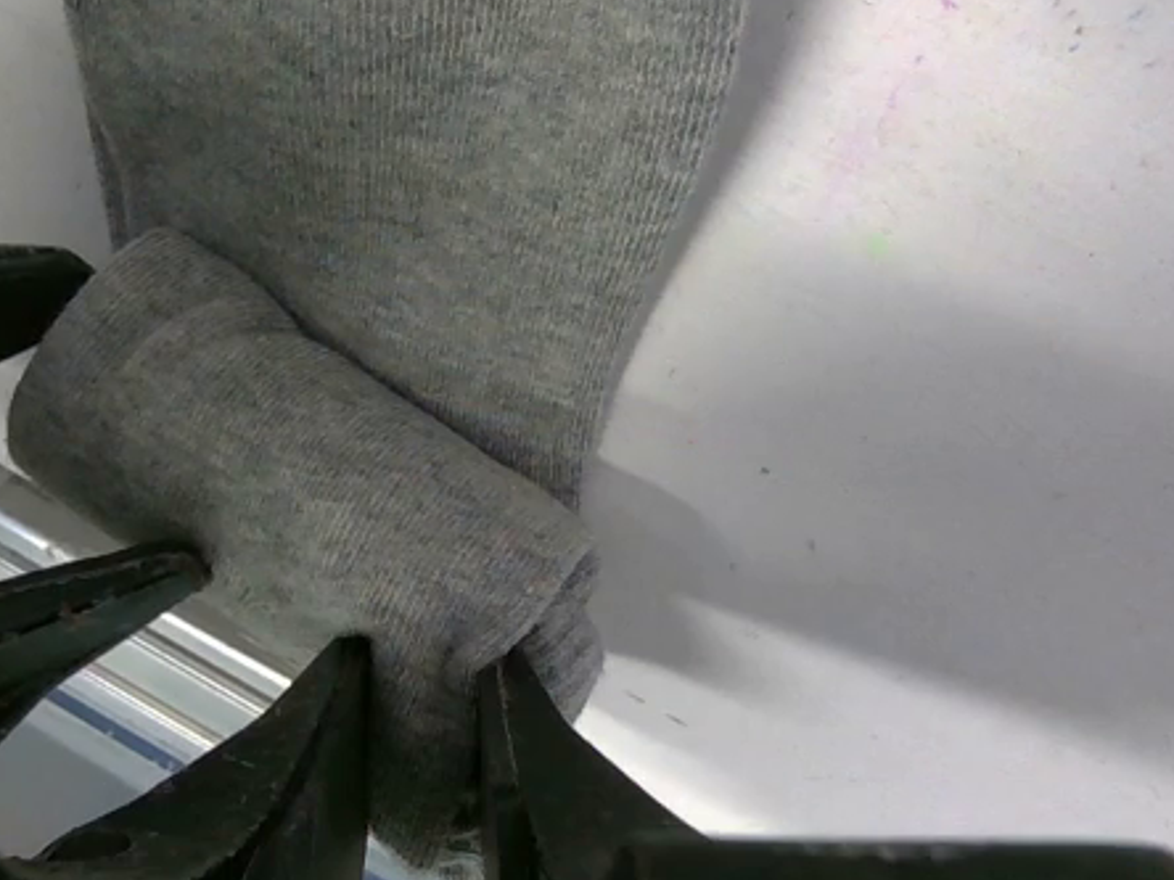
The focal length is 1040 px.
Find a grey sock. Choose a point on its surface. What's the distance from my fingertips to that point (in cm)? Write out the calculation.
Where the fingertips would meet: at (428, 652), depth ≈ 14.9 cm
Grey sock: at (400, 125), depth ≈ 12.0 cm
Ahead = object depth − fingertip depth = 12.0 − 14.9 = -2.9 cm
Right of the fingertips ≈ -0.2 cm
Down from the fingertips ≈ -6.5 cm
Distance = √(ahead² + right² + down²) = √((-2.9)² + (-0.2)² + (-6.5)²) = 7.1 cm
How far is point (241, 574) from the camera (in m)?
0.141
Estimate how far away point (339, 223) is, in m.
0.134
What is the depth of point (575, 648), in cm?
14.5
